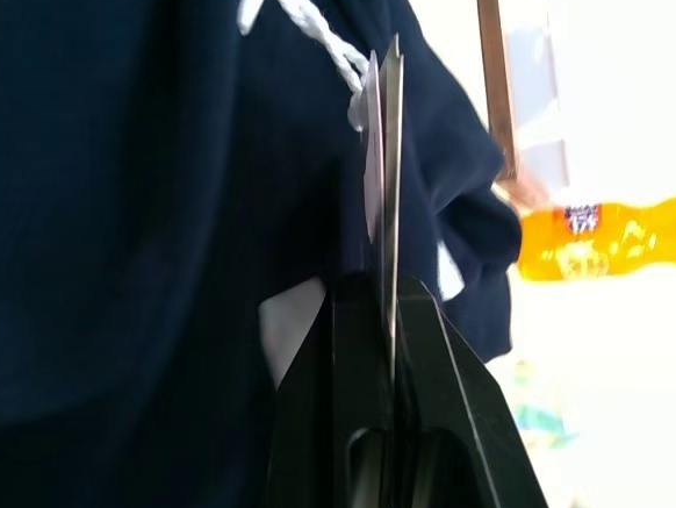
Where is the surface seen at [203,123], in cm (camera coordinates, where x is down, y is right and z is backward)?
(-2.5, -2.5, -8.7)

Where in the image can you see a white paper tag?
(376, 163)

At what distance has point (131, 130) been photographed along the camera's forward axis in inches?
3.24

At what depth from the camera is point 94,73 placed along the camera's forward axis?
0.254 feet

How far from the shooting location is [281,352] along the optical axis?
10.8 centimetres

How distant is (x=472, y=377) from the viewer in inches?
2.55

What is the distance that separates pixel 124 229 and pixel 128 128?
0.019 m

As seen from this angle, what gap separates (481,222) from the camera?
0.230m

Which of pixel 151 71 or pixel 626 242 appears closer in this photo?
pixel 151 71

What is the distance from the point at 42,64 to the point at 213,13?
0.110ft

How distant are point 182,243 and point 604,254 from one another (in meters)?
0.335

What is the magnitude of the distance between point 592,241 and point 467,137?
0.639 feet

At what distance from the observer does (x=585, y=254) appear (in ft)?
1.112

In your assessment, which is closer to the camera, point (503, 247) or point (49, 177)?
point (49, 177)

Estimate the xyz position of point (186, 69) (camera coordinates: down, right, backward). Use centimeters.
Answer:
(-3.5, -2.9, -8.7)

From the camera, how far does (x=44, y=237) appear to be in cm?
7.2

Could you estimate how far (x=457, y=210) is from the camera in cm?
22.2

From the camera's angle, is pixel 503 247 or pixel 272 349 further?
pixel 503 247
